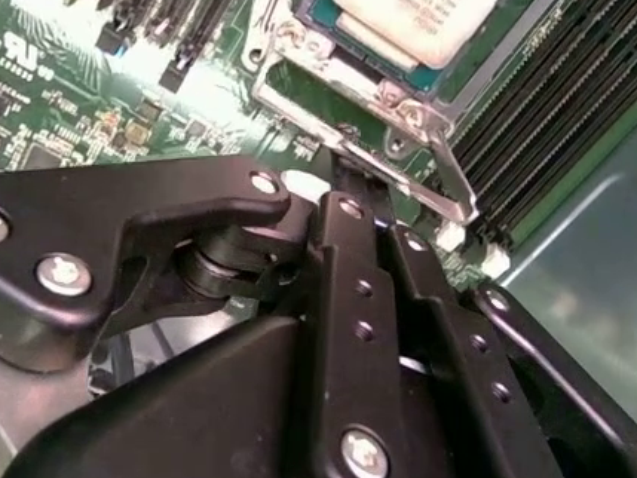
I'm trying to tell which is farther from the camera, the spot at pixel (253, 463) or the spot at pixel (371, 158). The spot at pixel (371, 158)
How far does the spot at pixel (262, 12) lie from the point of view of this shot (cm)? 17.5 cm
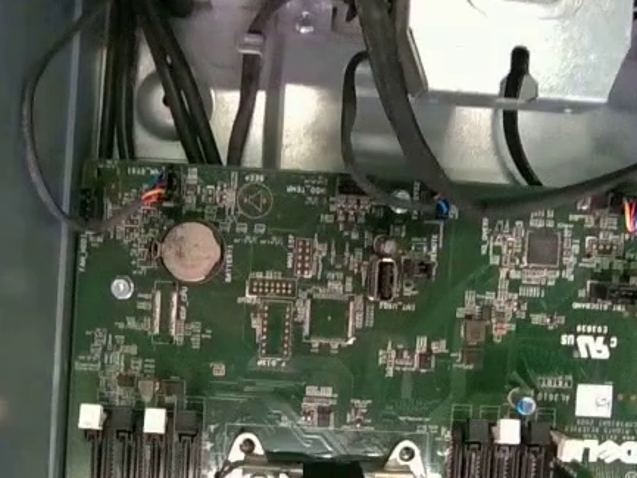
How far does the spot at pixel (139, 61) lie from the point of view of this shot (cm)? 21.4 cm
